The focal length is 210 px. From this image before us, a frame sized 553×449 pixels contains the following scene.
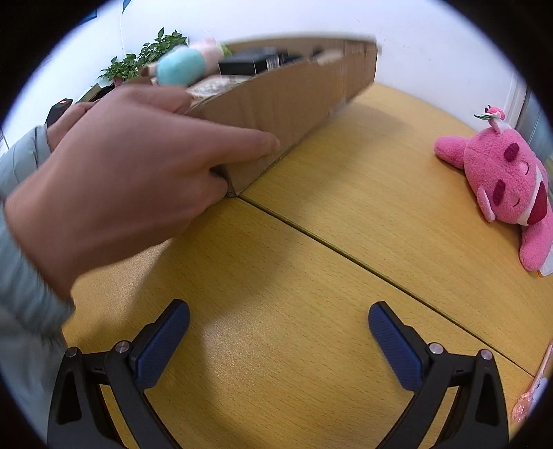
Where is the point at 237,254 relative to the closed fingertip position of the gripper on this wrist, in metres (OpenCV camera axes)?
(-0.026, -0.027, 0.001)

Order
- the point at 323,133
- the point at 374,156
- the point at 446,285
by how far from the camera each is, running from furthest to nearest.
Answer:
the point at 323,133
the point at 374,156
the point at 446,285

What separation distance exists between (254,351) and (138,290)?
8.3 cm

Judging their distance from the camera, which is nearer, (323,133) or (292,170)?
(292,170)

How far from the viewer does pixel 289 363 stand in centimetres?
9.2

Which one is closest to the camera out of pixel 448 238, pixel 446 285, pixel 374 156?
pixel 446 285

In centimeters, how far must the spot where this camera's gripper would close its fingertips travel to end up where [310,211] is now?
6.5

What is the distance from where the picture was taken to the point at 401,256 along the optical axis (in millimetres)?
129

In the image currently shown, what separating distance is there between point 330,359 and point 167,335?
0.260 feet

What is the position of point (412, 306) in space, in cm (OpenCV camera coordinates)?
(8.3, 4.2, 10.7)

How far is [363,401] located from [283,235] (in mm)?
112

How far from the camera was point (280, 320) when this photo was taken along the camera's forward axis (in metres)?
0.106

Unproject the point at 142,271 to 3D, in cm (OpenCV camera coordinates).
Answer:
(-9.1, 2.2, 12.0)

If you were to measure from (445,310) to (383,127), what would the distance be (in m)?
0.277

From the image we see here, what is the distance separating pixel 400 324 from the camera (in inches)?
3.07

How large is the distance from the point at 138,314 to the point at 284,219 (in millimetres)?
116

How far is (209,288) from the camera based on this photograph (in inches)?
4.56

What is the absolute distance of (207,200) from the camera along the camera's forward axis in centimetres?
11.4

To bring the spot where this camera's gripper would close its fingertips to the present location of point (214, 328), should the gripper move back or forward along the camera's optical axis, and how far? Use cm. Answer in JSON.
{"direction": "back", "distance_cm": 2.7}

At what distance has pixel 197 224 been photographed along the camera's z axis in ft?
0.474

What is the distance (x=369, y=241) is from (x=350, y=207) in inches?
1.33

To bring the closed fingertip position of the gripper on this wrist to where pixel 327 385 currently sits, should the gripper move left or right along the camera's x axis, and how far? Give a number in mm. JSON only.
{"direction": "right", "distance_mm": 23}

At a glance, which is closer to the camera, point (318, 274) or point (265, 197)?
point (318, 274)

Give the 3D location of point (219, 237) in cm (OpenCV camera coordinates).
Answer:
(-3.9, -0.1, 13.8)

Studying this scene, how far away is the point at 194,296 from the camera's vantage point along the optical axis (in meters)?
0.112

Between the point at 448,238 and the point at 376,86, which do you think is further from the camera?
the point at 376,86

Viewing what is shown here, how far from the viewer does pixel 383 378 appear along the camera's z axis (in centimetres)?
8.4
